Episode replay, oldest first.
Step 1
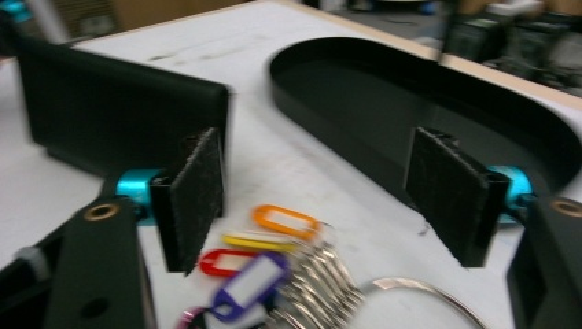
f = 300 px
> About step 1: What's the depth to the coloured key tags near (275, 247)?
17.2 centimetres.
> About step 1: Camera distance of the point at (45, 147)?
25.0 centimetres.
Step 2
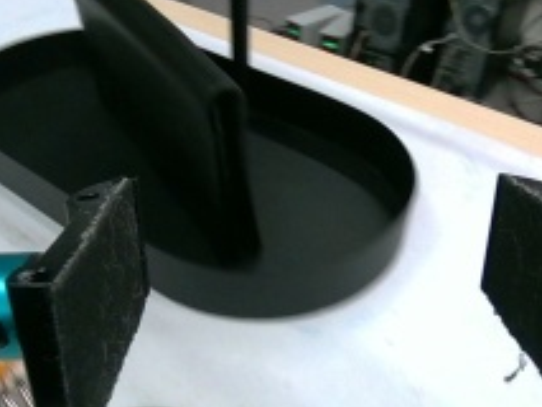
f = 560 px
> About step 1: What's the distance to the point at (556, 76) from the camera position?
156.9 centimetres.
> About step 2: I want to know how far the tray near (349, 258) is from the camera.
22.9 centimetres.
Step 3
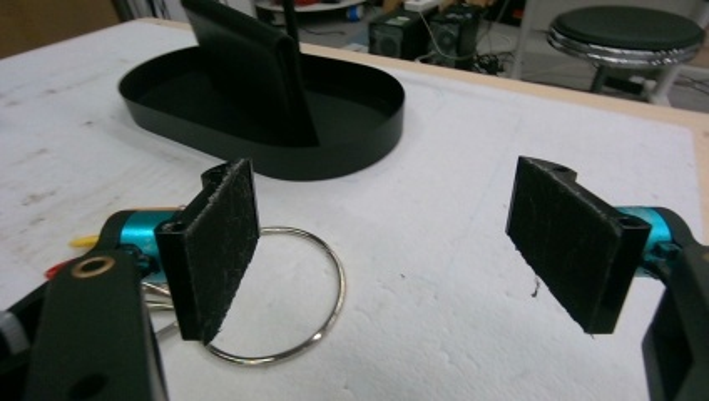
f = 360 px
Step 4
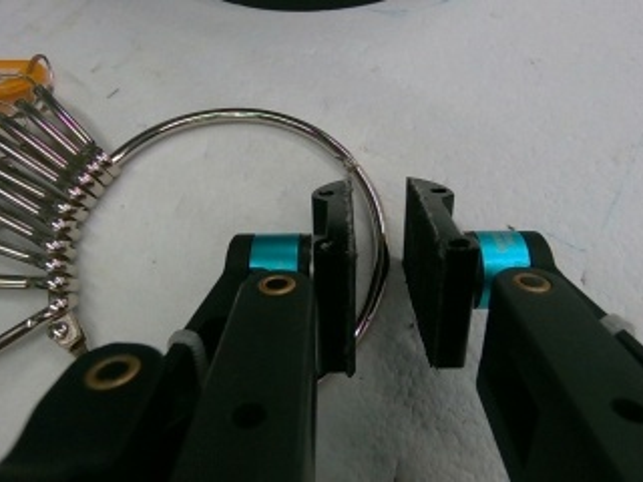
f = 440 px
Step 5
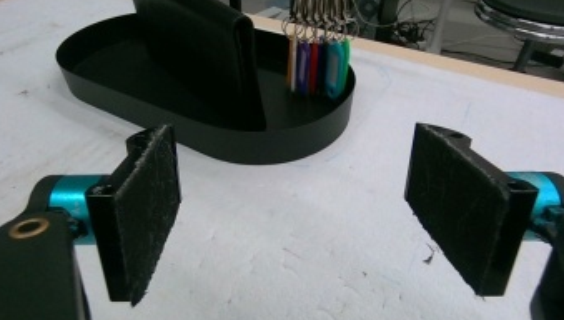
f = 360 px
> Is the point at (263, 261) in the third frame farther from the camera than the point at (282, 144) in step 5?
No.
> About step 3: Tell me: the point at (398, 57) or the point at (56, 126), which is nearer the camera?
The point at (56, 126).
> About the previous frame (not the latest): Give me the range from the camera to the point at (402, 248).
11.1 centimetres.
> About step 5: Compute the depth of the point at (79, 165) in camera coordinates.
25.8 centimetres.
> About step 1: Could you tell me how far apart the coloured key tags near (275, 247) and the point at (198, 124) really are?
8.6 centimetres.
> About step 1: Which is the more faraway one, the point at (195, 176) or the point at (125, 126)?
The point at (125, 126).
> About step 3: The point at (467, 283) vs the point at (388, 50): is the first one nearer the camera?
Yes.
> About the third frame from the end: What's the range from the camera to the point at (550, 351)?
16.5 centimetres.
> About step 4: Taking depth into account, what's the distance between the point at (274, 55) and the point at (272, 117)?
3.0 centimetres.
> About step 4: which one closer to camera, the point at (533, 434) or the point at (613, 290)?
The point at (533, 434).
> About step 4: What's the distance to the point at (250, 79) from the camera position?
14.2 centimetres.
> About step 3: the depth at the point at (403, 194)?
25.3 centimetres.
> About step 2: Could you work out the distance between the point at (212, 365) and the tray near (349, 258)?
7.1 centimetres.
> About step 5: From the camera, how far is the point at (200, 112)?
30.9 centimetres.
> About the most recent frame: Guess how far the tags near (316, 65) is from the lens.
30.8 centimetres.
